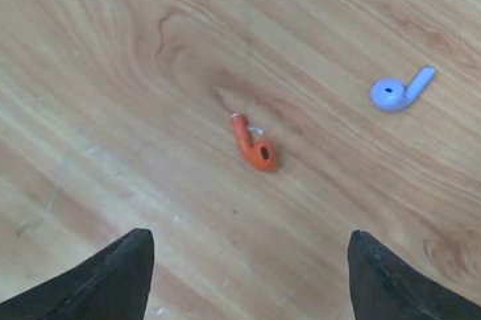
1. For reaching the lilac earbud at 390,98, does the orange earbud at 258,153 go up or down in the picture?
up
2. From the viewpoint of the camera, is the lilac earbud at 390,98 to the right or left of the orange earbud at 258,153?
right
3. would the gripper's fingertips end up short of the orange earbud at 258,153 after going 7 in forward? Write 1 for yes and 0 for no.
0
